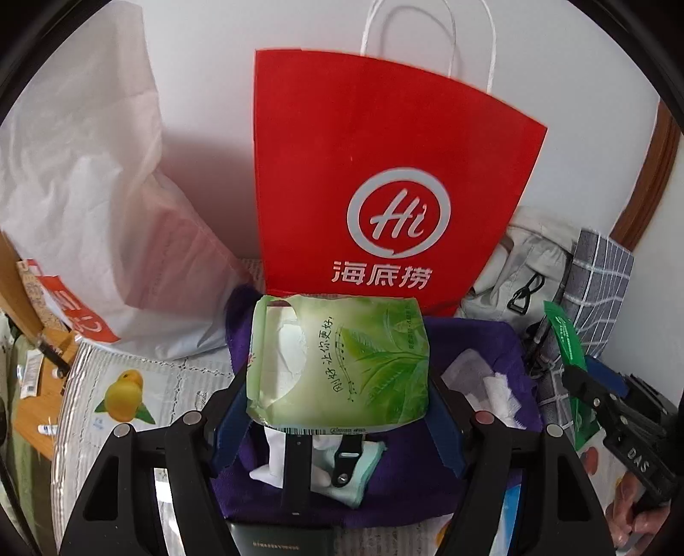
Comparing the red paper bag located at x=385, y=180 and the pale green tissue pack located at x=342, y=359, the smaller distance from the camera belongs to the pale green tissue pack.
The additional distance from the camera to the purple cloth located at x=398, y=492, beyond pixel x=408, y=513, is 0.035 m.
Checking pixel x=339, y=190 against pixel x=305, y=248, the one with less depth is pixel x=339, y=190.
